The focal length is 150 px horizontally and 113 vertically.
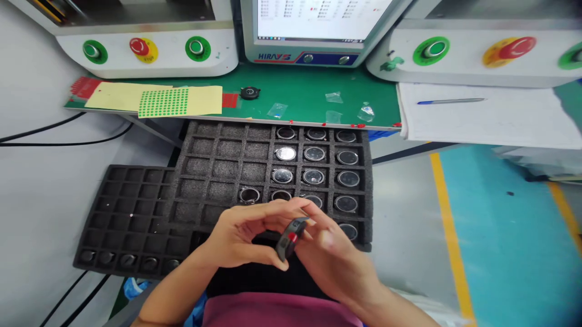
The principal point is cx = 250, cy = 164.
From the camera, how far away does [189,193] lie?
34.3 cm

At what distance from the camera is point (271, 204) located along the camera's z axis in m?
0.15

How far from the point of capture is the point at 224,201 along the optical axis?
0.34 m

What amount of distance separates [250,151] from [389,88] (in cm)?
38.3

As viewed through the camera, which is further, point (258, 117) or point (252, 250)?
point (258, 117)

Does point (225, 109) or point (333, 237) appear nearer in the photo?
point (333, 237)

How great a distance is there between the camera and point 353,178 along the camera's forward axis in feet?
1.02

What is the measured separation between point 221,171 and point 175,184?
0.366ft

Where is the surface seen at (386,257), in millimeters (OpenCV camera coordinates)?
(812, 737, 869)

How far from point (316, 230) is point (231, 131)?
1.058 feet

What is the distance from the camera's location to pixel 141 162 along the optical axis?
2.351ft

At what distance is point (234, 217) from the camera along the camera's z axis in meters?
0.15

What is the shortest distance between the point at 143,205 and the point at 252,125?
491 millimetres

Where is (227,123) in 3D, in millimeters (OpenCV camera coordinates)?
(-60, -142, 386)

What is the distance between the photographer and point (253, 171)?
34.6cm

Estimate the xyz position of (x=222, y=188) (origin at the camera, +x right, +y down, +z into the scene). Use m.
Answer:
(-0.066, 0.076, 0.343)

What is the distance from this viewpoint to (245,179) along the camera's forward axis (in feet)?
1.12

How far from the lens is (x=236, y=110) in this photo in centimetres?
34.7

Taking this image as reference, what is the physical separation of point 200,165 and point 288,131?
24.2cm

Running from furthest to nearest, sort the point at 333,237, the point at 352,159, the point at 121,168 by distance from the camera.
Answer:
the point at 121,168
the point at 352,159
the point at 333,237

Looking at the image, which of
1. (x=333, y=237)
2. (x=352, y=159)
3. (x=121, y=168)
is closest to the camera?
(x=333, y=237)

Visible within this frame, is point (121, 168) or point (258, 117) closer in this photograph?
point (258, 117)

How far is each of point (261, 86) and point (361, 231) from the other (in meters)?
0.48
